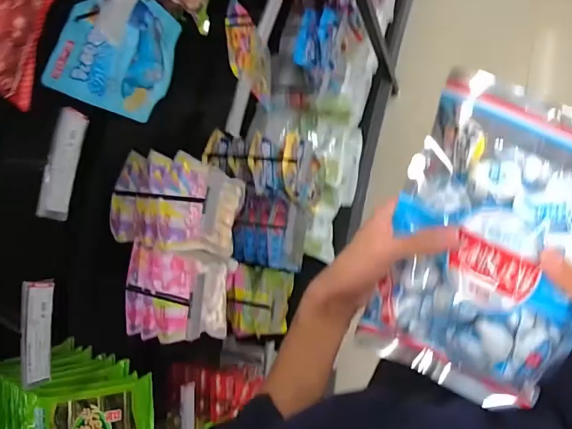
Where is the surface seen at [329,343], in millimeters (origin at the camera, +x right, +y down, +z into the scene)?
(37, 118, 417)

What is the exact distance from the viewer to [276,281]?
43.27 inches

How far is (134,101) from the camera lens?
0.644 metres

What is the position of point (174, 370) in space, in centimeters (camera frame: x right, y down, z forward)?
(-31.7, 38.4, 114.7)

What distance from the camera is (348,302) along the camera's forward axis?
0.417 meters

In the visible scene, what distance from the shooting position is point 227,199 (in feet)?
3.028

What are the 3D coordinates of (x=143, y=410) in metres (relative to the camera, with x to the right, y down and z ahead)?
(-0.234, 0.270, 0.623)

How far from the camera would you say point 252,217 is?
1.139m

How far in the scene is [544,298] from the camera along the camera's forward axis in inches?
12.60

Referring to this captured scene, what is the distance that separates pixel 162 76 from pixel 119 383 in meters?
0.437

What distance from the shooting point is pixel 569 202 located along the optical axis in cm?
31.2

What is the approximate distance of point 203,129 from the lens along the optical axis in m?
1.152

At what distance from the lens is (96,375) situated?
24.48 inches
